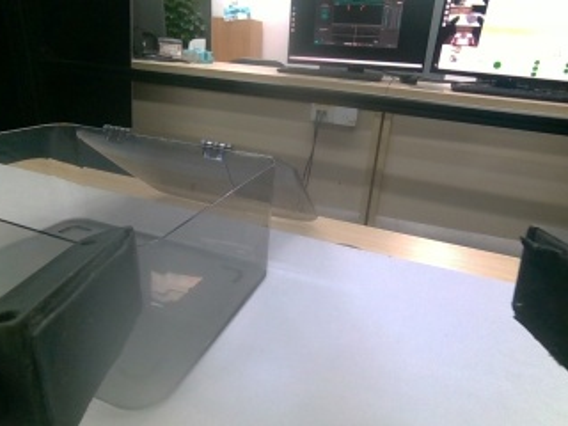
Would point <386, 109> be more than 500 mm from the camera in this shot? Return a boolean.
True
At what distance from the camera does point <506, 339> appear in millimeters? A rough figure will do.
From the lens, point <506, 339> is about 267 mm away.
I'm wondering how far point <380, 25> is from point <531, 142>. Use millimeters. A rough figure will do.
Measured point to point, point <531, 142> and point <380, 25> are 767 mm apart.
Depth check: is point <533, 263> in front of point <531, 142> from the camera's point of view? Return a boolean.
True
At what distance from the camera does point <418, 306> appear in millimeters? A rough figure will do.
Seen from the camera, point <418, 306> lies at a depth of 299 mm.
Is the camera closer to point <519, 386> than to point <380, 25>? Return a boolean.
True
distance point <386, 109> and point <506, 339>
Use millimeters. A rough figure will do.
The straight-line distance between point <386, 109> and point <506, 339> is 861 mm.
